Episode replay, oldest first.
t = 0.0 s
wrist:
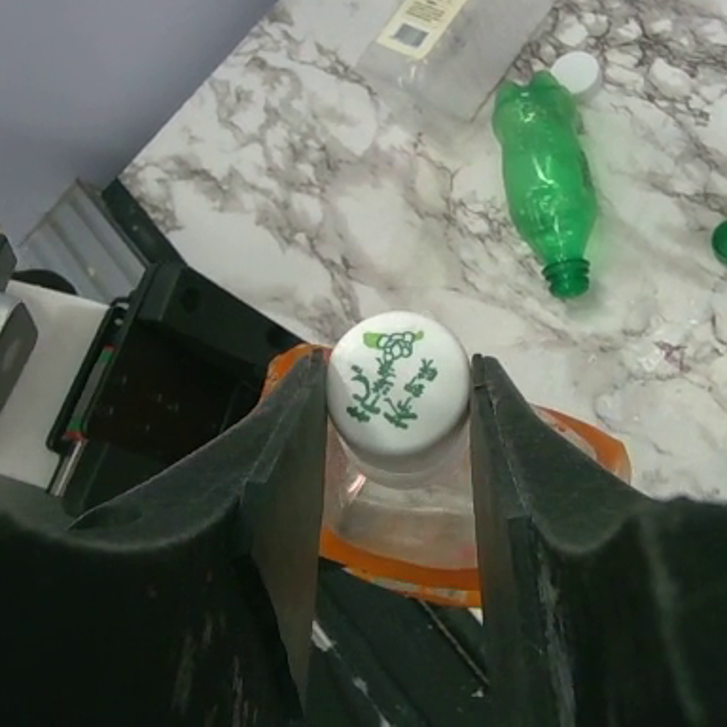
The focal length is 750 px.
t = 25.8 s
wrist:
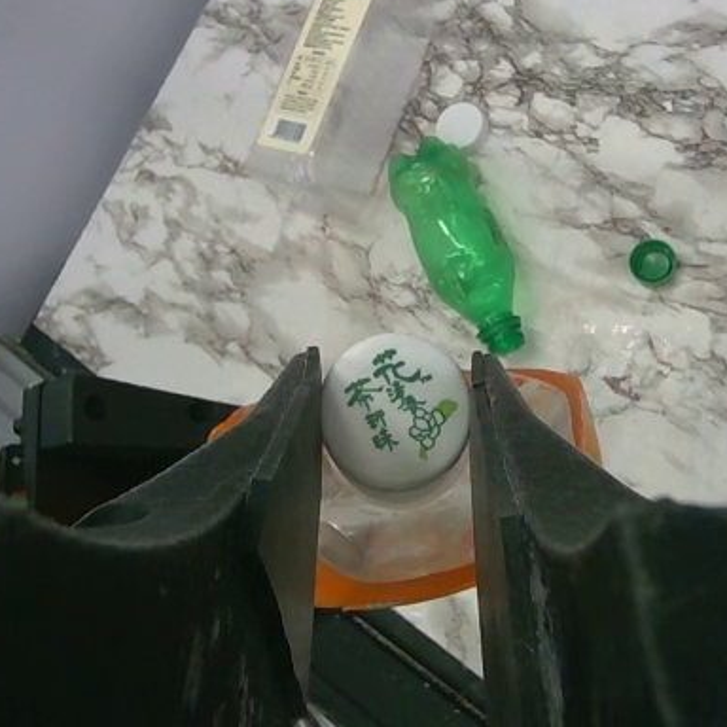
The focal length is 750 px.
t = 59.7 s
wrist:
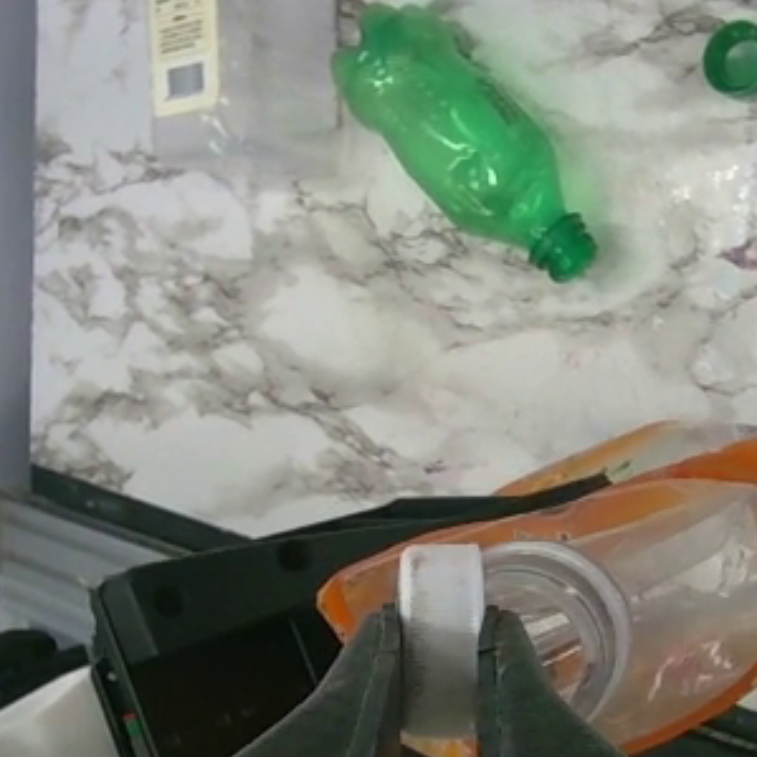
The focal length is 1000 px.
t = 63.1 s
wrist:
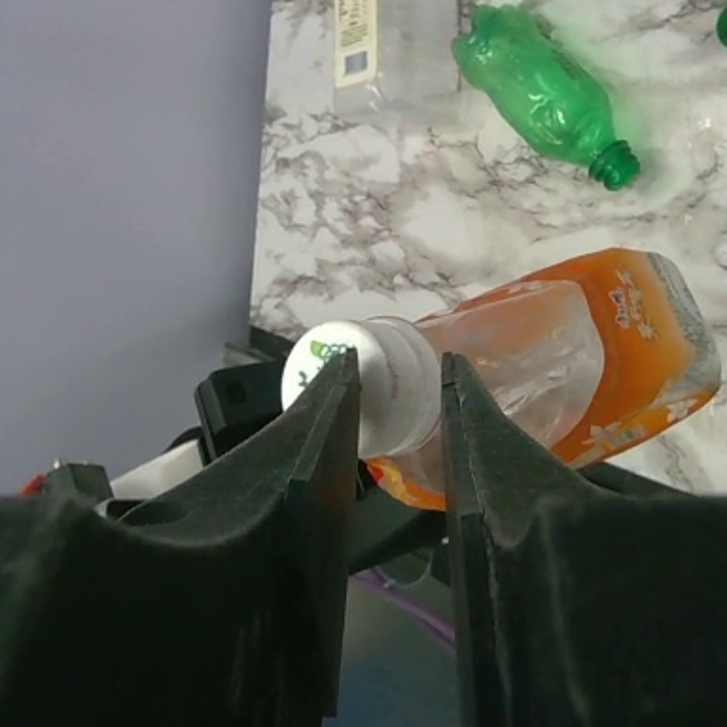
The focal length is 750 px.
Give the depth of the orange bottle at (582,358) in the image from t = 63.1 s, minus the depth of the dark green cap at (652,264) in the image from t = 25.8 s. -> -295 millimetres.
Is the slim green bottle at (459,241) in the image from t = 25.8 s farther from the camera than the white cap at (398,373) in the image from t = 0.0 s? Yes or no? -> Yes.
